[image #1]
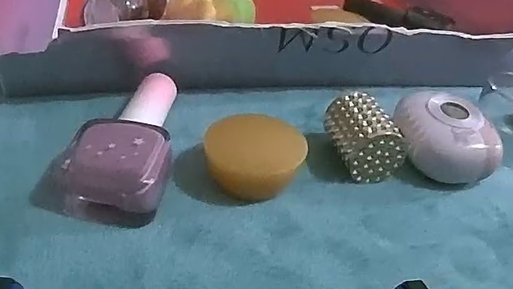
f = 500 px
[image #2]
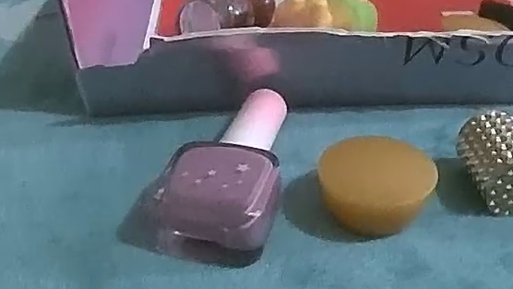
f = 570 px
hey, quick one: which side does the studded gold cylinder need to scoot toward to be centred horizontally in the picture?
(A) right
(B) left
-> B
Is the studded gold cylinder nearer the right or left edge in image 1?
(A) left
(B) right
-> B
